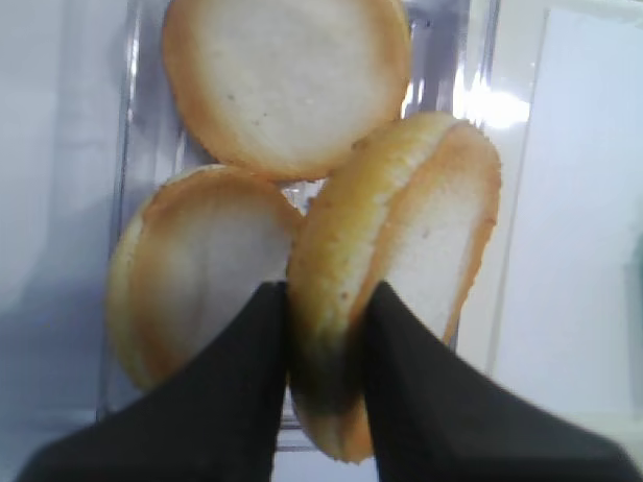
camera-to-surface at x=491, y=364 distance:
27 centimeters.
the surface at x=627, y=405 distance from lens:
28 centimeters.
which nearer the surface at x=536, y=68 vs the surface at x=229, y=68:
The surface at x=229, y=68.
the surface at x=581, y=284 depth estimate:
27 centimeters.
the surface at x=281, y=473 distance from viewpoint:
25 centimeters.
depth of the surface at x=81, y=374:
23 centimeters.
